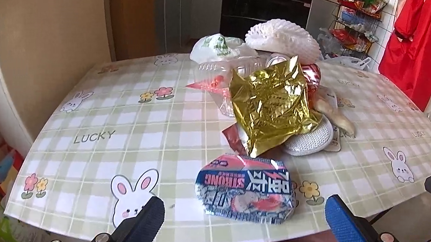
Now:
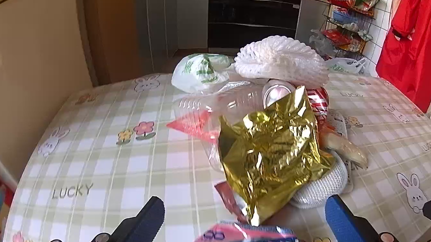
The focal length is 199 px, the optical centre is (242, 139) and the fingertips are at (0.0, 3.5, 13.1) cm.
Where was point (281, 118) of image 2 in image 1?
[278, 77]
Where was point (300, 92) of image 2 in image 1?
[294, 60]
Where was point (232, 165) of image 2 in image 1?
[238, 104]
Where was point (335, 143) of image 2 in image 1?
[324, 107]
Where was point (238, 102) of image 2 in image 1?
[246, 67]
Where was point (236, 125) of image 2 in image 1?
[244, 78]
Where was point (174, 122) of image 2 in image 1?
[192, 84]
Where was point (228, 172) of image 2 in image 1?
[235, 107]
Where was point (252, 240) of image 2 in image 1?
[250, 168]
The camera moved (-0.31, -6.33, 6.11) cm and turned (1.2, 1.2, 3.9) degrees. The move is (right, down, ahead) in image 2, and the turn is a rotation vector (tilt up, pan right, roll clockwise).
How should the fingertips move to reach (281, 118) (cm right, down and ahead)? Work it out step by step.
In image 1: (278, 77)
Lens distortion: too large to triangulate
Depth ≈ 21.5 cm
Right of the camera = (x - centre x) * depth / focal length = (281 - 242) * 21.5 / 199 = 4.2 cm
Down from the camera = (y - centre y) * depth / focal length = (118 - 139) * 21.5 / 199 = -2.3 cm
Offset = (right, down, depth) - fingertips = (4.2, -2.3, 21.5) - (0.0, 3.5, 13.1) = (4.2, -5.8, 8.4) cm
If I closed now, would that point be between the fingertips? no
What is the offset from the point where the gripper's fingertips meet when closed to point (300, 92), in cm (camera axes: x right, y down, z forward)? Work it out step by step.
In image 1: (294, 60)
Lens distortion: too large to triangulate
Depth ≈ 21.5 cm
Right of the camera ≈ 6.6 cm
Down from the camera ≈ -5.4 cm
Offset = (right, down, depth) - fingertips = (6.6, -5.4, 21.5) - (0.0, 3.5, 13.1) = (6.6, -8.9, 8.4) cm
If I closed now, would that point be between the fingertips? no
